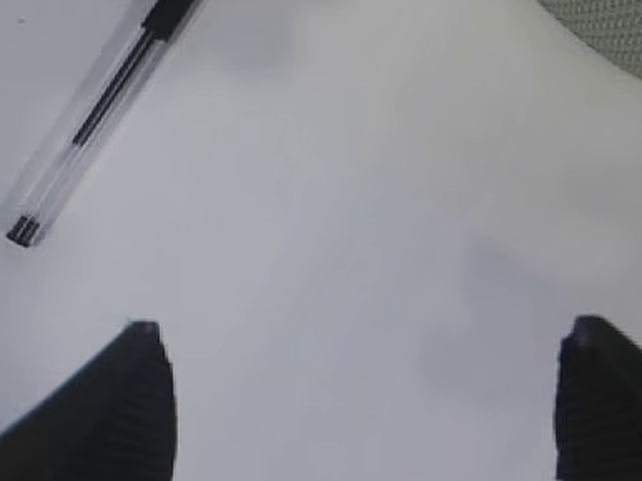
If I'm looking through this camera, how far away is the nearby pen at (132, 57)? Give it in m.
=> 0.283 m
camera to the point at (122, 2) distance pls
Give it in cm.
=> 28.4 cm
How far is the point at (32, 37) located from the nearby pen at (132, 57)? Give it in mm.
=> 32 mm
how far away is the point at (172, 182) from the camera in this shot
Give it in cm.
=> 29.4 cm
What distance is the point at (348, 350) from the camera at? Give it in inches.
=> 12.5 in
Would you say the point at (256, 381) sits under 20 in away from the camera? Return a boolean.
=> true
